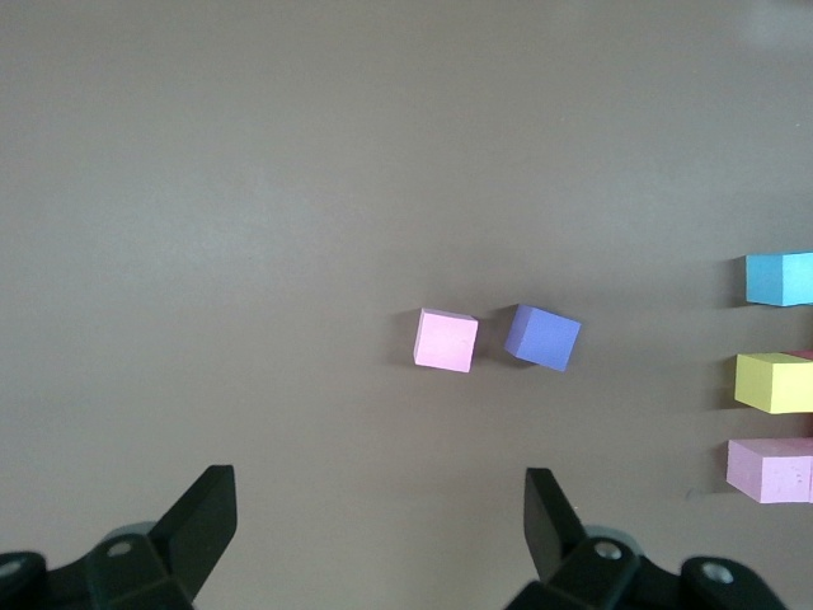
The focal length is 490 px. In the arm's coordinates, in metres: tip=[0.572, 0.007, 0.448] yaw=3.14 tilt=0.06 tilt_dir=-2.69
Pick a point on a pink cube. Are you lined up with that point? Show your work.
Pink cube: at (445, 343)
Where the gripper would land: (384, 338)
Error right in the image ≈ 0.069 m
Error up in the image ≈ -0.002 m
Image right, in the arm's axes = (cos(yaw), sin(yaw)) = (cos(3.14), sin(3.14)) = (-1.000, 0.002)
Image up, in the arm's axes = (-sin(yaw), cos(yaw)) = (-0.002, -1.000)
Move = error right × image right + error up × image up = 0.069 × (-1.000, 0.002) + (-0.002) × (-0.002, -1.000) = (-0.069, 0.002) m
Target = tip + move = (0.572, 0.007) + (-0.069, 0.002) = (0.503, 0.009) m
Distance to move = √((-0.069)² + 0.002²) = 0.069 m
Lined up (within 0.02 m)? 0.069 ≥ 0.02, so no
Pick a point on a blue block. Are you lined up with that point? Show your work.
Blue block: at (540, 336)
Where the gripper would land: (384, 338)
Error right in the image ≈ 0.179 m
Error up in the image ≈ 0.004 m
Image right, in the arm's axes = (cos(yaw), sin(yaw)) = (cos(3.14), sin(3.14)) = (-1.000, 0.002)
Image up, in the arm's axes = (-sin(yaw), cos(yaw)) = (-0.002, -1.000)
Move = error right × image right + error up × image up = 0.179 × (-1.000, 0.002) + 0.004 × (-0.002, -1.000) = (-0.179, -0.004) m
Target = tip + move = (0.572, 0.007) + (-0.179, -0.004) = (0.393, 0.003) m
Distance to move = √((-0.179)² + (-0.004)²) = 0.179 m
Lined up (within 0.02 m)? 0.179 ≥ 0.02, so no
